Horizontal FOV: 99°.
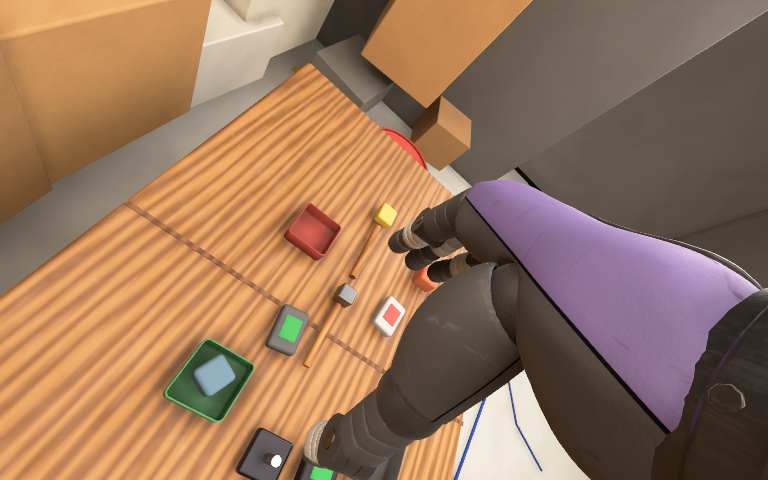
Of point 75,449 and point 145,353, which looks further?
point 145,353

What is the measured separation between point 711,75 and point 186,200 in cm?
336.4

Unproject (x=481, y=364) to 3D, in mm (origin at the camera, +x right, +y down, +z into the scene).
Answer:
(23, 30, 79)

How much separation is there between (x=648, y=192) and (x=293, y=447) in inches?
145.37

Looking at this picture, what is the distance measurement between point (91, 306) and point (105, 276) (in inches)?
1.99

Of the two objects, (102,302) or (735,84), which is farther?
(735,84)

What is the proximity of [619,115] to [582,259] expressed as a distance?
11.157ft

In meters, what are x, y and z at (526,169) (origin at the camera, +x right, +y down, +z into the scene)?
(1.439, -0.712, 3.317)

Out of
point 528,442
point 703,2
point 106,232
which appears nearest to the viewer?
point 106,232

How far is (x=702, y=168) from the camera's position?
2.762 m

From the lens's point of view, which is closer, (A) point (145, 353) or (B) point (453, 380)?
(B) point (453, 380)

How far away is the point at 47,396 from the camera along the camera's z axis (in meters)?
0.453

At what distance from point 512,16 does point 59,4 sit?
1.500 meters

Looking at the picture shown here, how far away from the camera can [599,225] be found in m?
0.076

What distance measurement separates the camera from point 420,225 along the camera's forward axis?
0.163 meters

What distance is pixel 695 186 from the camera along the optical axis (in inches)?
113.44

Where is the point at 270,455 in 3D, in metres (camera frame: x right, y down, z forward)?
(-0.184, 0.349, 0.532)

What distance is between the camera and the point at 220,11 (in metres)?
1.215

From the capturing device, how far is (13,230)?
3.366 feet

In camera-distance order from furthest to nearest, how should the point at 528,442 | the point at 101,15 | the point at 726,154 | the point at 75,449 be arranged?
1. the point at 726,154
2. the point at 528,442
3. the point at 101,15
4. the point at 75,449

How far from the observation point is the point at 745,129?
247.5 centimetres

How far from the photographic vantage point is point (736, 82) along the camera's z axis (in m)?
2.305

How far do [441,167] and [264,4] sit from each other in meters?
1.330
